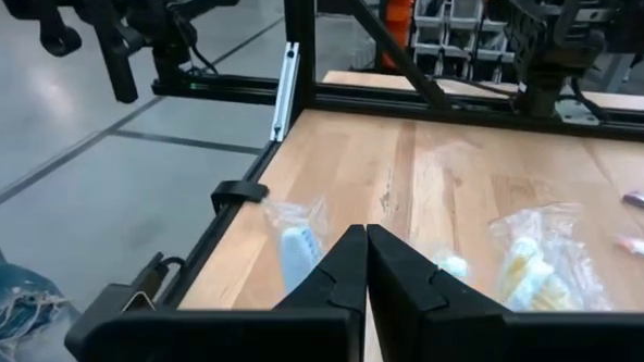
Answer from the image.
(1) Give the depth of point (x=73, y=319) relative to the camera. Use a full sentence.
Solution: Point (x=73, y=319) has a depth from the camera of 56.5 cm.
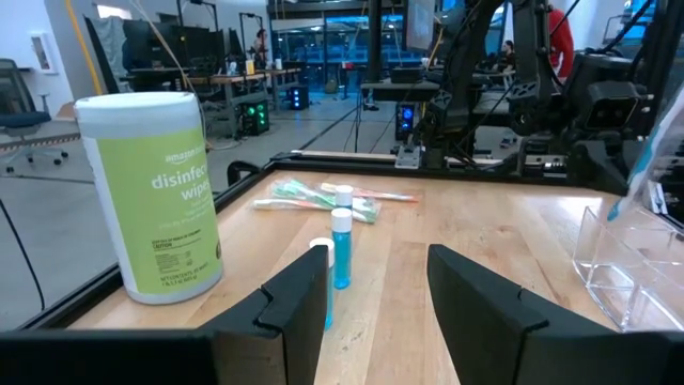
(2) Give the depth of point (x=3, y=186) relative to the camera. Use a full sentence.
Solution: Point (x=3, y=186) has a depth from the camera of 324.3 cm.
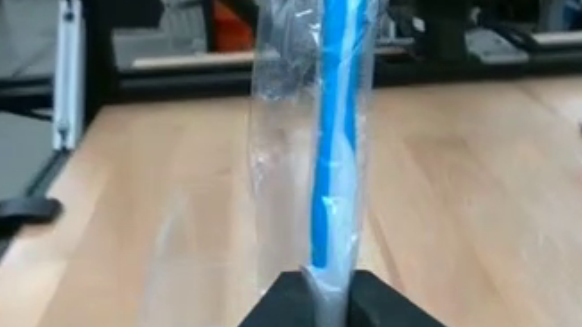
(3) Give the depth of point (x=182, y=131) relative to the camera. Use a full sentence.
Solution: Point (x=182, y=131) has a depth from the camera of 51.6 cm.
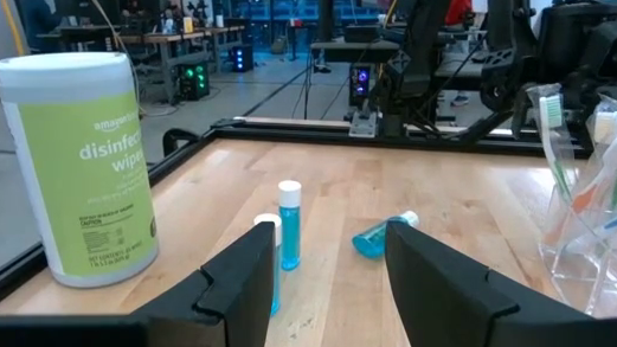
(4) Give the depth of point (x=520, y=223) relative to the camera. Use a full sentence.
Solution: Point (x=520, y=223) has a depth from the camera of 50.5 cm.
